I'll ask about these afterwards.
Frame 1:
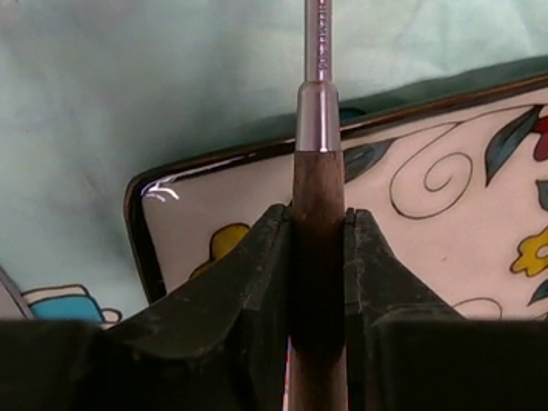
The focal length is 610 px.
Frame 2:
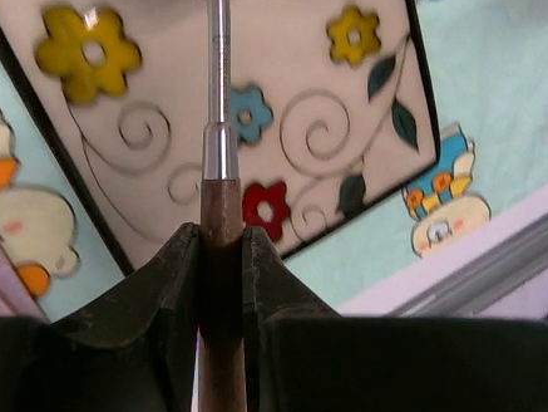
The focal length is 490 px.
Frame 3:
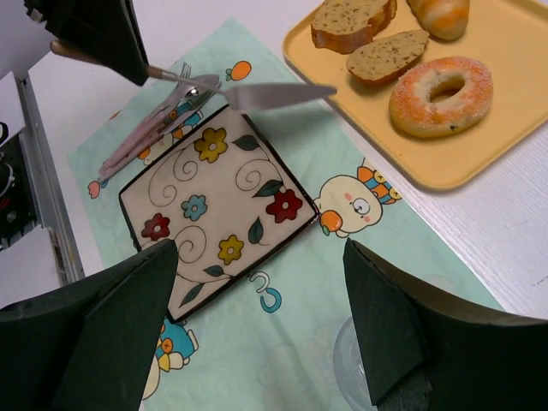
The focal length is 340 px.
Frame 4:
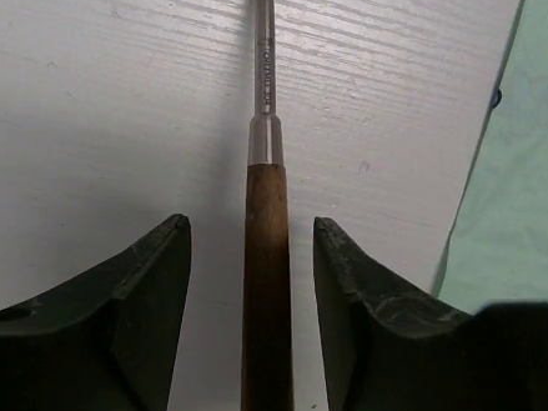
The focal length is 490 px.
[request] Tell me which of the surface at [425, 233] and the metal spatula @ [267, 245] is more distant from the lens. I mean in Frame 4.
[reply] That would be the surface at [425, 233].
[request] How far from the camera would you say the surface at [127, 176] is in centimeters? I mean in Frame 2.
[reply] Roughly 25.1 centimetres.
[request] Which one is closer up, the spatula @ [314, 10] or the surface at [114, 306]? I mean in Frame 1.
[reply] I'd say the spatula @ [314, 10].
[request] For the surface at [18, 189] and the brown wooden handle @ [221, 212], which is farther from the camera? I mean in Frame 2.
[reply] Farther: the surface at [18, 189]
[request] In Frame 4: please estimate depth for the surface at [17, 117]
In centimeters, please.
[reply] Looks like 15.4 centimetres.
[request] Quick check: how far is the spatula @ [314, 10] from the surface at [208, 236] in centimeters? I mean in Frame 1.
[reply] Approximately 10.2 centimetres.
